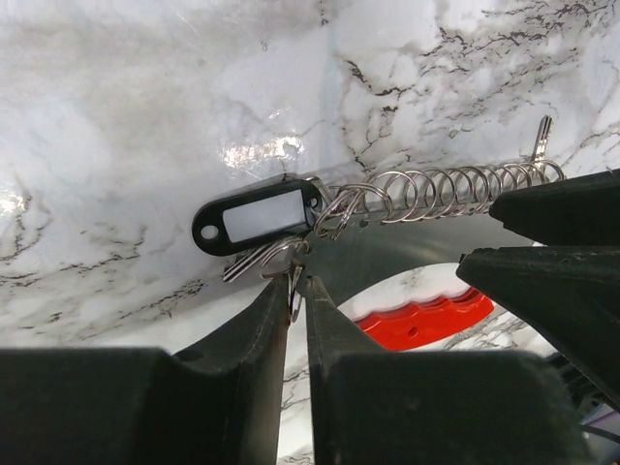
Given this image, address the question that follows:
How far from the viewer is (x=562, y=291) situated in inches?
4.07

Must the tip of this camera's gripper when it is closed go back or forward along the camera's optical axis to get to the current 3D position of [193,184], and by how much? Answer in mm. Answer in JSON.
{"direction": "back", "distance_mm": 23}

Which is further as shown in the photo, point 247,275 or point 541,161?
point 541,161

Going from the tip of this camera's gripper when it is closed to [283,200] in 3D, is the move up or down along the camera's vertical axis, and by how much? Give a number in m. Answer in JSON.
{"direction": "up", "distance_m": 0.033}

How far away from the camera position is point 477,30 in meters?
0.146

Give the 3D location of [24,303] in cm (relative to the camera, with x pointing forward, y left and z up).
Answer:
(12.0, 9.2, -2.1)

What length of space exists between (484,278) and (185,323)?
111 mm

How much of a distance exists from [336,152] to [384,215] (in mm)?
38

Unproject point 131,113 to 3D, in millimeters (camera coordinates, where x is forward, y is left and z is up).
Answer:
(109, 52, 36)

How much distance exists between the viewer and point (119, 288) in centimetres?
13.1

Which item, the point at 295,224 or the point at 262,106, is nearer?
the point at 262,106

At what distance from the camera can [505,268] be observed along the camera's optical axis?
113mm

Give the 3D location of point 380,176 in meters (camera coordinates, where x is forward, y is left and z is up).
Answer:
(0.158, -0.028, 0.025)

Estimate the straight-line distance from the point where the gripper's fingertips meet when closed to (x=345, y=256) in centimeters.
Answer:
2.8

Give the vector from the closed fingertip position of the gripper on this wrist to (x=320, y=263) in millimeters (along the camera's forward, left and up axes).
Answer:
(12, -10, 8)

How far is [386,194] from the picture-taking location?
162 millimetres

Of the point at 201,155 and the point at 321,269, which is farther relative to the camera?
the point at 321,269

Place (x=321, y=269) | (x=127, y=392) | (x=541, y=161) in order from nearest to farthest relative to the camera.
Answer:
(x=127, y=392), (x=321, y=269), (x=541, y=161)

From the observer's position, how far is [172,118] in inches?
4.49

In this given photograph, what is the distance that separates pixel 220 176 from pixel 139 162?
2.5 cm

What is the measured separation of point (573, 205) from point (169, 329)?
0.492ft

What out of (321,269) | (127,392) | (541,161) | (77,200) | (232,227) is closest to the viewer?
(127,392)

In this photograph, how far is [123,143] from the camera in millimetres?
111

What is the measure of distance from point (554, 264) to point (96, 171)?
0.436 feet

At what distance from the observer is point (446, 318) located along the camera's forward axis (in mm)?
214

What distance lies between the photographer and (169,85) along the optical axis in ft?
0.360

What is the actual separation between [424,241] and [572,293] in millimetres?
86
